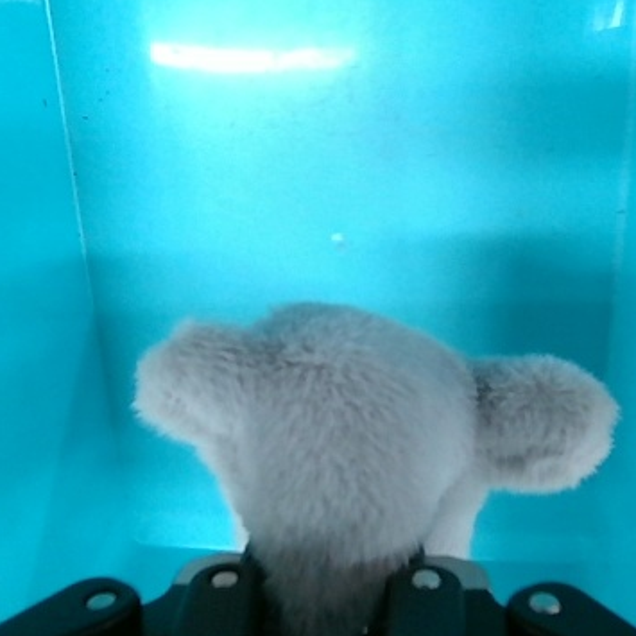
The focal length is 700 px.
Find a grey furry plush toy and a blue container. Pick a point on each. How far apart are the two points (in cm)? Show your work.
Grey furry plush toy: pixel (357, 445), depth ≈ 12.3 cm
Blue container: pixel (464, 95), depth ≈ 25.8 cm
Offset in the image plane ≈ 10.6 cm
Depth offset = 25.8 − 12.3 = 13.5 cm
Straight-line distance = √(offset in the image plane² + depth offset²) = √(10.6² + 13.5²) = 17.2 cm
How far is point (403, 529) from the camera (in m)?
0.122
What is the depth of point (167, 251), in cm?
28.6
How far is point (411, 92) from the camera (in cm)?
25.9
